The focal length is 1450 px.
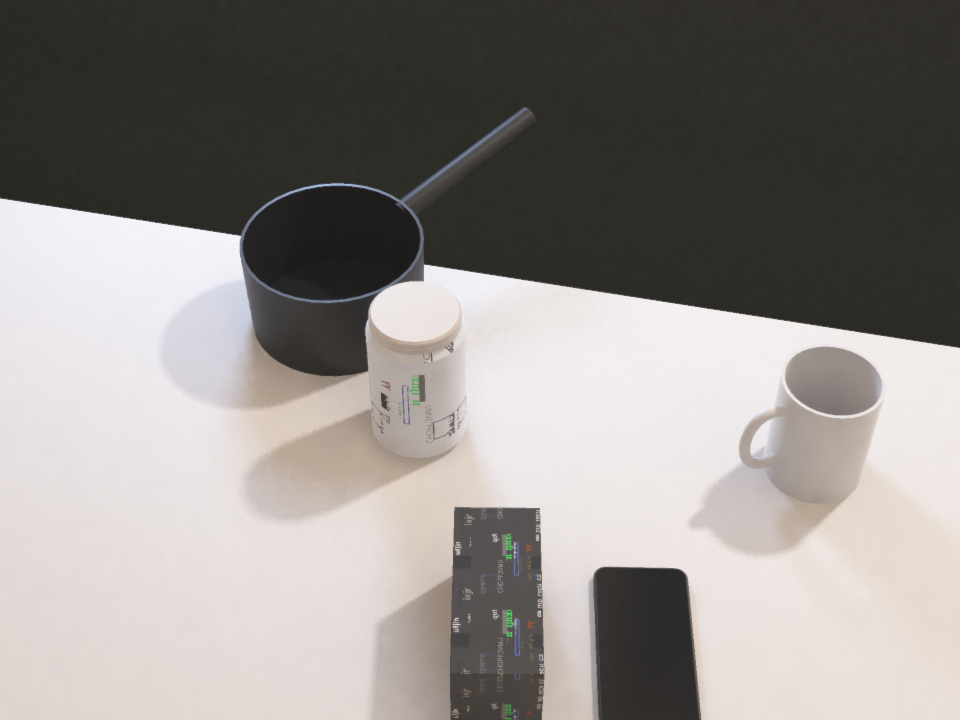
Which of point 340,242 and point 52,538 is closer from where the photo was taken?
point 52,538

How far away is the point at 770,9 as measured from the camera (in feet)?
4.96

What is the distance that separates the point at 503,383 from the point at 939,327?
26.66 inches

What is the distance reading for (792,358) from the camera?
3.988 feet

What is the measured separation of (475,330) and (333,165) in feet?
1.60

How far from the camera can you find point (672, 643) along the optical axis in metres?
1.13

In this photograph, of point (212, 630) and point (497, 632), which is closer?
point (497, 632)

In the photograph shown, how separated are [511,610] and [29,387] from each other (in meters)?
0.54

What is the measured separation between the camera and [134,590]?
1175 mm

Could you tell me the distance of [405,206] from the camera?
1.38 meters

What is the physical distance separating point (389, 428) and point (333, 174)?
0.63 metres

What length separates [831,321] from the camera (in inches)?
70.32

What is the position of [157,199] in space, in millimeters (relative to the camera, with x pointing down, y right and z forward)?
(-210, -423, 1903)

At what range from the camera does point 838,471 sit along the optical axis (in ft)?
3.98

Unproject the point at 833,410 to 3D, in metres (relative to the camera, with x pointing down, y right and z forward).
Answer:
(0.044, 0.310, 1.273)

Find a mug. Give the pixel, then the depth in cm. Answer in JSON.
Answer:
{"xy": [814, 439], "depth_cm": 118.9}

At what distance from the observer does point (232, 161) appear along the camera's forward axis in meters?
1.83

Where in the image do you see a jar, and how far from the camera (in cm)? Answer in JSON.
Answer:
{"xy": [417, 369], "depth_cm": 119.1}
